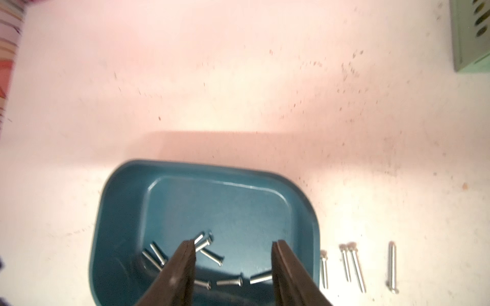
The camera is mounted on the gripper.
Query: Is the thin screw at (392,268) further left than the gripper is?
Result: No.
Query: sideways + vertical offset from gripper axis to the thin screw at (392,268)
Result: Right by 6.6 in, down by 3.9 in.
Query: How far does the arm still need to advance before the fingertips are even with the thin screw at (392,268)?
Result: 2.1 in.
